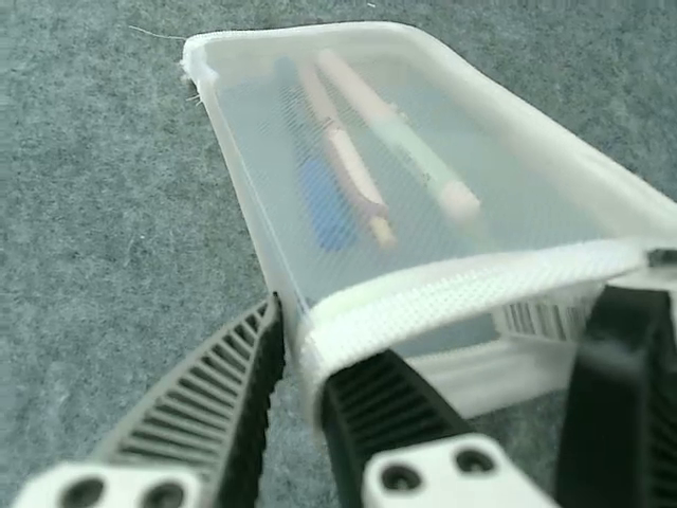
how far past pixel (168, 458) is pixel (413, 101), depth-wise
17.2 centimetres.

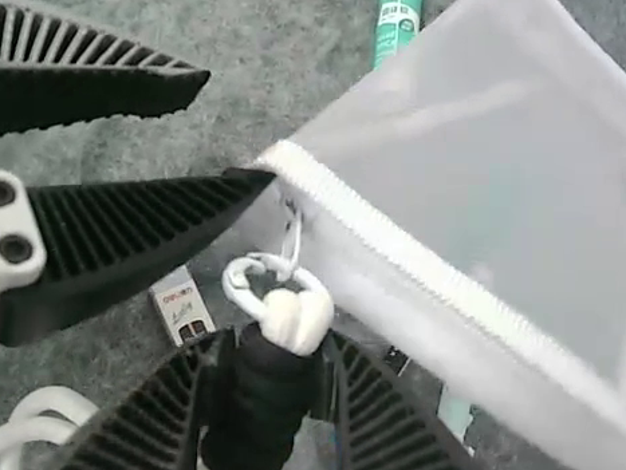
how far past pixel (66, 253) is pixel (504, 51), depth-wise
16.2 centimetres.

